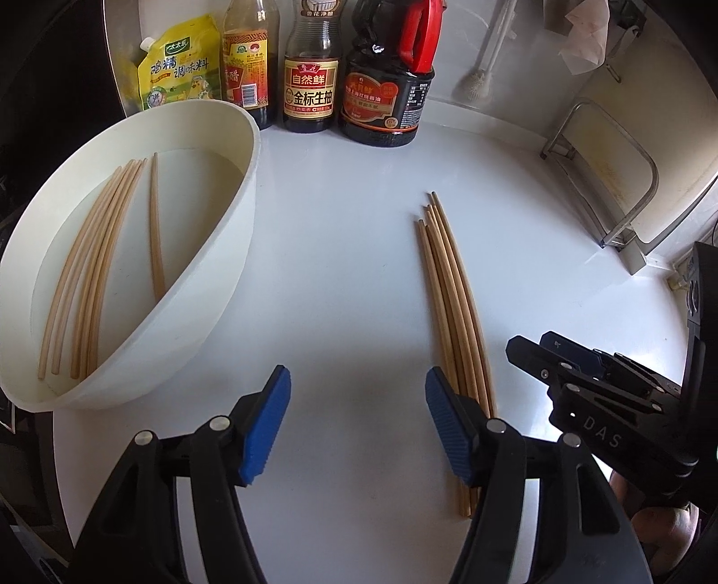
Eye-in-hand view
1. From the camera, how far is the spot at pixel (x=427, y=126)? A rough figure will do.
It's roughly 34 centimeters from the lens.
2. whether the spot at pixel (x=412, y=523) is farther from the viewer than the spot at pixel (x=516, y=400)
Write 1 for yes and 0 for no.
0
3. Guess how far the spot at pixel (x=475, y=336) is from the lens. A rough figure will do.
19 centimeters or so.
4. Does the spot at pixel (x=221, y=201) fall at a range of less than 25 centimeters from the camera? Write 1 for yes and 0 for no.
1
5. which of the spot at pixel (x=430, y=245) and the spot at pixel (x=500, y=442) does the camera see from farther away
Looks like the spot at pixel (x=430, y=245).
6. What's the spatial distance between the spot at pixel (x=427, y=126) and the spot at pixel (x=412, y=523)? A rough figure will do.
Approximately 46 centimeters.
